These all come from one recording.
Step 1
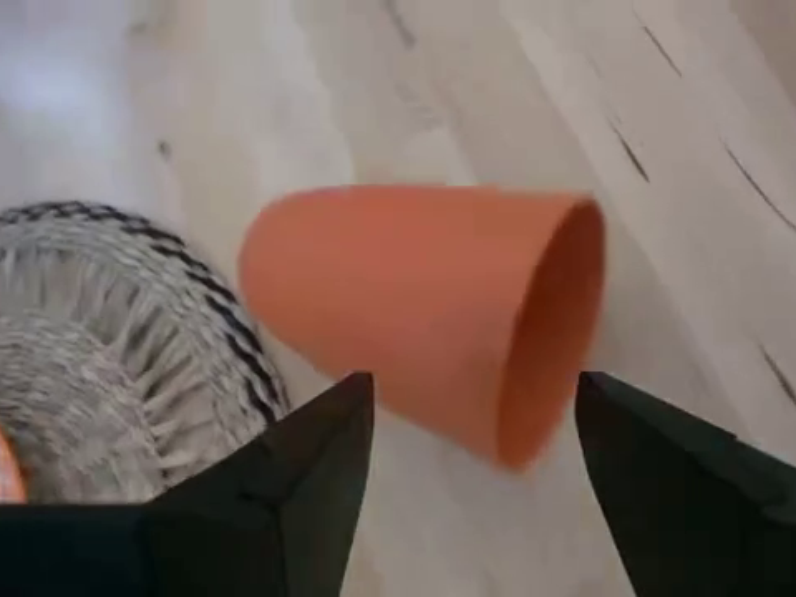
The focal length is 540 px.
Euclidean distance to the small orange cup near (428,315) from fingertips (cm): 2.8
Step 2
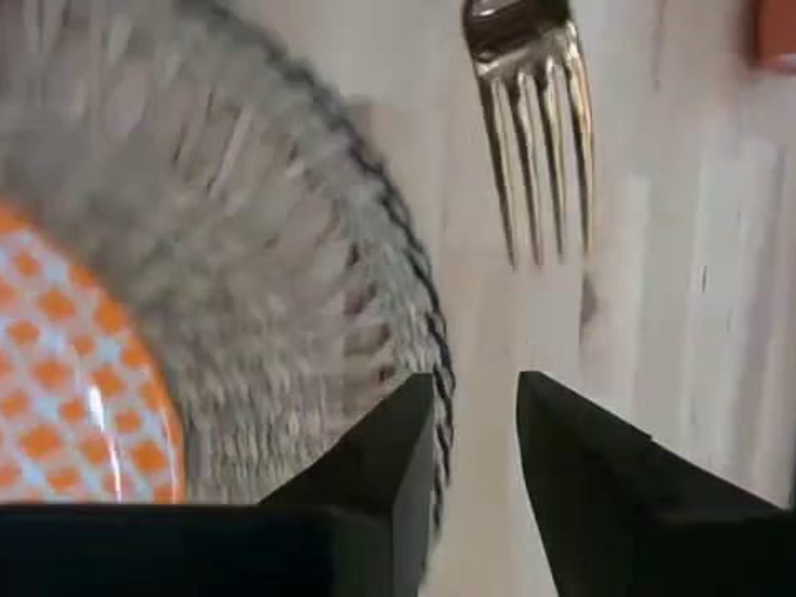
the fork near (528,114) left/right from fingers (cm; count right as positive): 4.0
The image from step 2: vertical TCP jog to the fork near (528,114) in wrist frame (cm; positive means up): 4.9
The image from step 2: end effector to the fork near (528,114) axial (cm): 18.0
